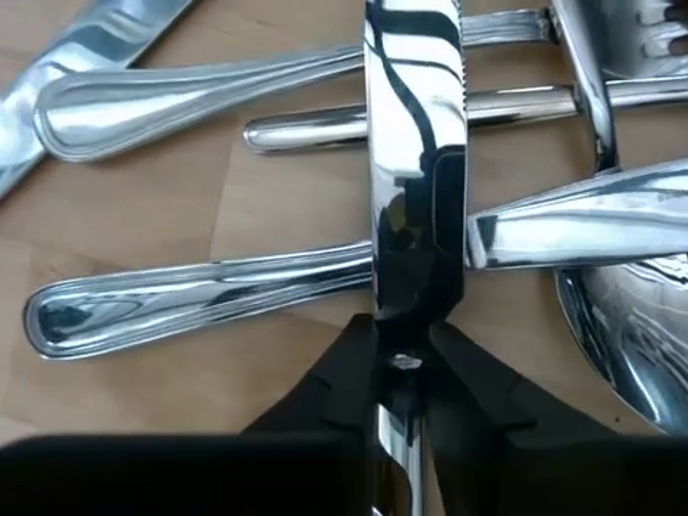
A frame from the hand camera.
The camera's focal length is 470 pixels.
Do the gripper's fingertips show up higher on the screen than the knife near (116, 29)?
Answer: no
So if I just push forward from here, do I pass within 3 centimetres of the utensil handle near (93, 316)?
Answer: no
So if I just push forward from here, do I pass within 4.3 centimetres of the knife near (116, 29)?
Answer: no
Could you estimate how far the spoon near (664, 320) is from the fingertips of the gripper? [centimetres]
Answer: roughly 5.3 centimetres
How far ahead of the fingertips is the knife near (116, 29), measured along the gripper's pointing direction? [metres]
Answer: roughly 0.025 metres
